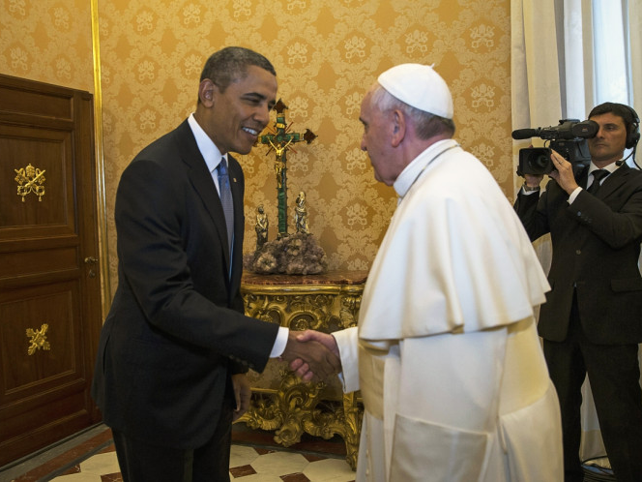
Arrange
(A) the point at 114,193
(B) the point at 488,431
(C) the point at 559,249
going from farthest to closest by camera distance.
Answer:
(A) the point at 114,193 > (C) the point at 559,249 > (B) the point at 488,431

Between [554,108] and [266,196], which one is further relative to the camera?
[266,196]

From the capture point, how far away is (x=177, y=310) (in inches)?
71.0

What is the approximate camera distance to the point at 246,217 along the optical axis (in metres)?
4.65

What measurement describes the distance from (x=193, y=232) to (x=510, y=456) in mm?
1139

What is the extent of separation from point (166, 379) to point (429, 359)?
0.87 metres

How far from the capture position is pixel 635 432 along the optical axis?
2.95 m

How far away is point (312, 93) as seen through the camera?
4461 mm

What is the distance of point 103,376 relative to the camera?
6.48 ft

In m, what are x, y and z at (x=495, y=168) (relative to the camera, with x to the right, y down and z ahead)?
(1.20, -0.50, 4.11)

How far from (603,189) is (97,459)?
3527 millimetres

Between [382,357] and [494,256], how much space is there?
1.46 feet

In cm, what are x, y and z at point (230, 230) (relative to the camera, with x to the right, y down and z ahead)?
(-34, -4, 225)

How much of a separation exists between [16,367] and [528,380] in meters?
3.63

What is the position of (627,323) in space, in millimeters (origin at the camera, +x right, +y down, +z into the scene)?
(1504, 406, 2939)

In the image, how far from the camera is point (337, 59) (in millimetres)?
4383

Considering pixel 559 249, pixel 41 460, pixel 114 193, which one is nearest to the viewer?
pixel 559 249

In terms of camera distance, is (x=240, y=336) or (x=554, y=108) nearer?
(x=240, y=336)

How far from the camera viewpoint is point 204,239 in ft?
6.32

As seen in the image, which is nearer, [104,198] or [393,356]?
[393,356]

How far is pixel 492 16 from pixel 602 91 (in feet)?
2.98

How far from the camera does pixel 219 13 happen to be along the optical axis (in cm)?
468

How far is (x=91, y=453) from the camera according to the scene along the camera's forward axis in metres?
4.07
